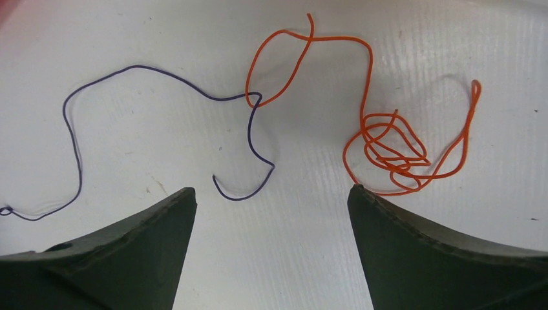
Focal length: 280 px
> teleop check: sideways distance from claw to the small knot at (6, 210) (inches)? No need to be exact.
left by 12
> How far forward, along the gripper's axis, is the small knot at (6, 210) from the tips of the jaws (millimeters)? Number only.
70
